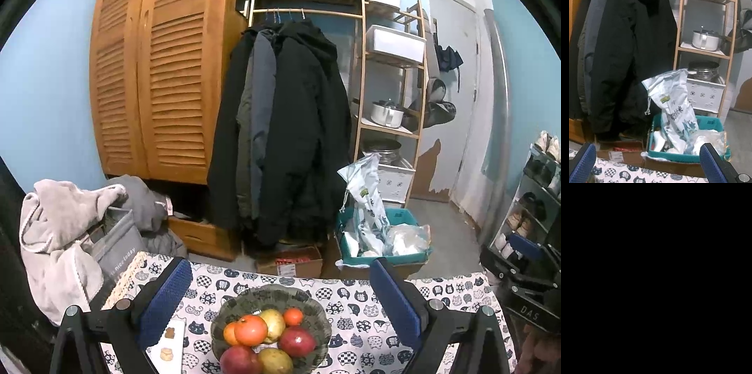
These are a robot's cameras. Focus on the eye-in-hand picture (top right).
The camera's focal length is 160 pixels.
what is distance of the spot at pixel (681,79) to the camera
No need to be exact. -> 72 centimeters.
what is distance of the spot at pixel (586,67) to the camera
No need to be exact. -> 64 centimeters.
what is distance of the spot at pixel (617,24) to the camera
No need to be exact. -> 60 centimeters.
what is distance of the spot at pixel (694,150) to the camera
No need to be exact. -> 62 centimeters.
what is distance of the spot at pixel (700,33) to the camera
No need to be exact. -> 79 centimeters.
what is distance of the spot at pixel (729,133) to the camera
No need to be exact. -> 133 centimeters.
